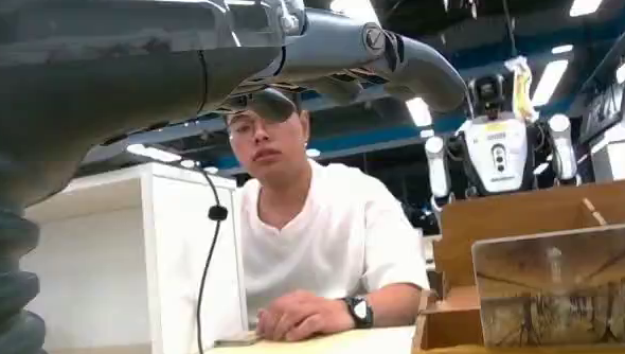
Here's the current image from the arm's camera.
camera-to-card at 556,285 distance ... 14.5 cm.
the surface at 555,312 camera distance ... 14.8 cm.
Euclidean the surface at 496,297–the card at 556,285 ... 2.0 cm.
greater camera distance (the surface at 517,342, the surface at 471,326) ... The surface at 471,326.
